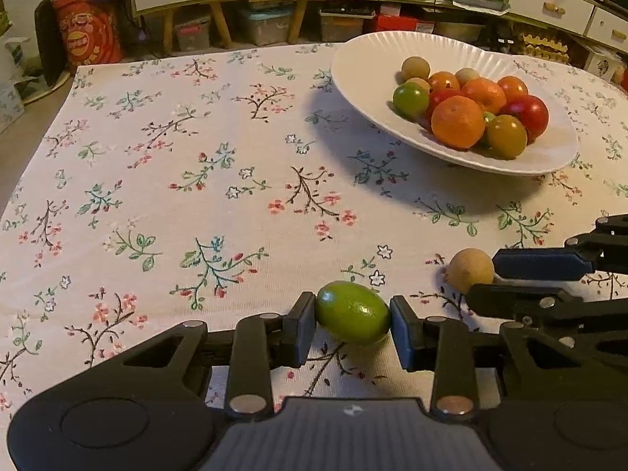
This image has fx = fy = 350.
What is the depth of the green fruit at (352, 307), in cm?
15.4
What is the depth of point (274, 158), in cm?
23.7
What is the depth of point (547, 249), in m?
0.162
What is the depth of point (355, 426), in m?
0.052
